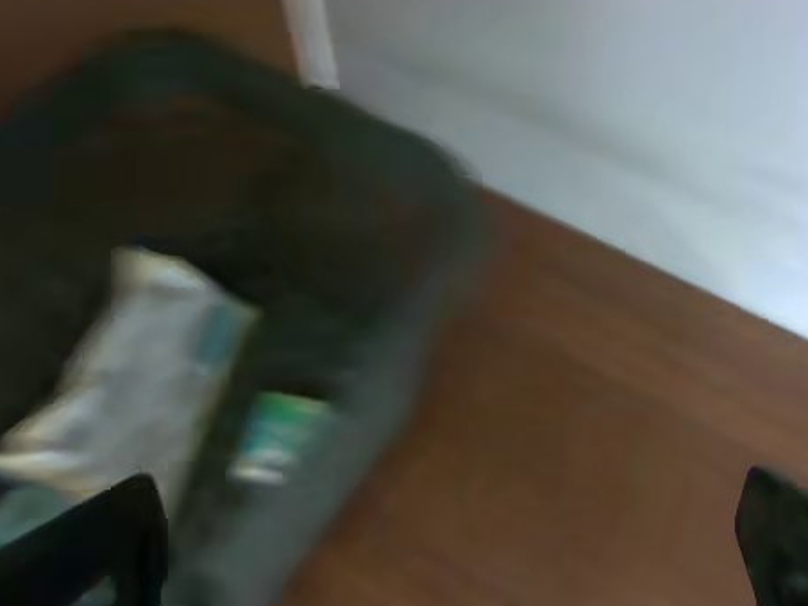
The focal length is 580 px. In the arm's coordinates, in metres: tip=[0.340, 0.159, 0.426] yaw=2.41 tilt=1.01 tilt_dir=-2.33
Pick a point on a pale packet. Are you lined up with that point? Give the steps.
Pale packet: at (133, 378)
Spot straight below the gripper: below the image
Offset right in the image: about -0.241 m
Offset up in the image: about 0.165 m
Image right, in the arm's axes = (cos(yaw), sin(yaw)) = (cos(2.41), sin(2.41)) = (-0.744, 0.668)
Image up, in the arm's axes = (-sin(yaw), cos(yaw)) = (-0.668, -0.744)
Move = offset right * image right + offset up * image up = -0.241 * (-0.744, 0.668) + 0.165 * (-0.668, -0.744) = (0.069, -0.284) m
Target = tip + move = (0.340, 0.159) + (0.069, -0.284) = (0.409, -0.125) m
Length of the move = sqrt(0.069^2 + (-0.284)^2) = 0.292 m
Lined up (within 0.02 m)? 0.292 >= 0.02, so no
